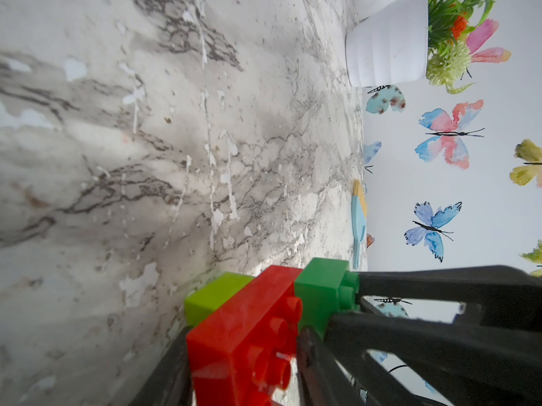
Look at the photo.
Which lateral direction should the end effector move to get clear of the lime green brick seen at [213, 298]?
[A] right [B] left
[A]
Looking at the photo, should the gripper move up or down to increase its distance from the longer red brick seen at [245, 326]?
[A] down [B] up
[A]
